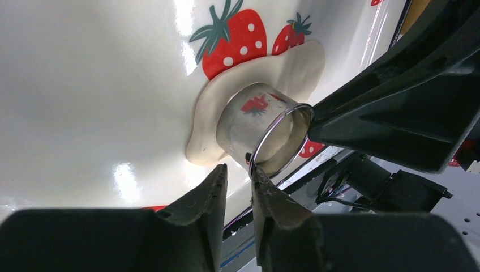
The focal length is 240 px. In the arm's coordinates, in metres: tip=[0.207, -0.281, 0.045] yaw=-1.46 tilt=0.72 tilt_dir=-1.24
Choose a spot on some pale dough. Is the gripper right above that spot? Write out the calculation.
Pale dough: at (288, 71)
Going straight down, the gripper lands at: (211, 146)
Offset right in the image: about 0.071 m
Offset up in the image: about 0.032 m
Image right, in the arm's axes = (cos(yaw), sin(yaw)) = (cos(-1.46), sin(-1.46)) = (0.111, -0.994)
Image up, in the arm's axes = (-sin(yaw), cos(yaw)) = (0.994, 0.111)
Move = offset right * image right + offset up * image up = 0.071 * (0.111, -0.994) + 0.032 * (0.994, 0.111) = (0.040, -0.067) m
New position = tip + move = (0.207, -0.281) + (0.040, -0.067) = (0.247, -0.348) m
Length of the move = sqrt(0.040^2 + (-0.067)^2) = 0.078 m
Lined up (within 0.02 m)? 0.078 >= 0.02, so no
